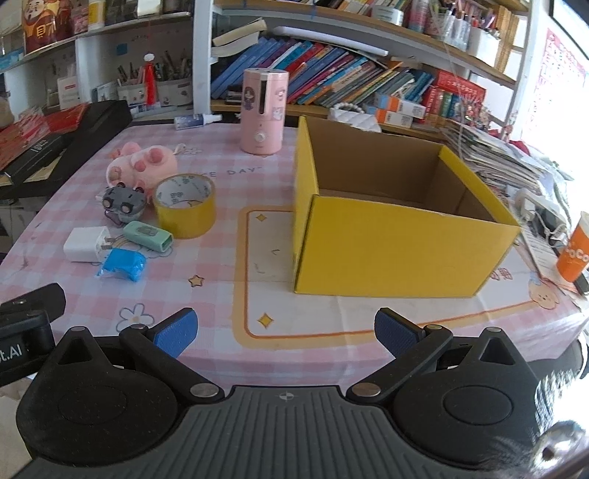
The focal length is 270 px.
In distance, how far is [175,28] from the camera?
660mm

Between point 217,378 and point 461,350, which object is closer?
point 461,350

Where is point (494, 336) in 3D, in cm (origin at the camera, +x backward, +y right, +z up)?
(-7.1, 7.2, -3.1)

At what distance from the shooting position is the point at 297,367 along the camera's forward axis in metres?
0.227

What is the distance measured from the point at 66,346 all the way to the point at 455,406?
11.0 cm

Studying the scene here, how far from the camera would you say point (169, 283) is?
0.883ft

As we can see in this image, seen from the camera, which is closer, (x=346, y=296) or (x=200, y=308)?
(x=200, y=308)

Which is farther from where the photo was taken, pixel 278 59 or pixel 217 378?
pixel 278 59

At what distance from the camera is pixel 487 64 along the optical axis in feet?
1.646

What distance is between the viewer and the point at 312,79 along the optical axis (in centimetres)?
65.1

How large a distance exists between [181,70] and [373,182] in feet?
2.299

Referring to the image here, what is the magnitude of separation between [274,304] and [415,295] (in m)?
0.161

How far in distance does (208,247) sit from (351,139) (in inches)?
10.09

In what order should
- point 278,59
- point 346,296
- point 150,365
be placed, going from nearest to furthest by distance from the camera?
point 150,365
point 346,296
point 278,59

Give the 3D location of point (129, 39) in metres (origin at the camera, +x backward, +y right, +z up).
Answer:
(-0.652, -0.549, 0.731)

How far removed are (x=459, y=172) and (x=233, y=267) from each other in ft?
1.115

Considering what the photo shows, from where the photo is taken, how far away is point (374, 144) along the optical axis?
15.08 inches

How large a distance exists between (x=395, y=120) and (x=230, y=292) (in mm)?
675

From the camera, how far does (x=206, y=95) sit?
59.4 cm

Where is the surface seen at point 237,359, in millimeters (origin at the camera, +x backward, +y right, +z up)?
(-220, -40, -97)

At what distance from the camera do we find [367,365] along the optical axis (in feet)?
0.764

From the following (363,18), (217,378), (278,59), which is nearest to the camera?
(217,378)

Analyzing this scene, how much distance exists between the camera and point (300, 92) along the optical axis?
67.6 cm
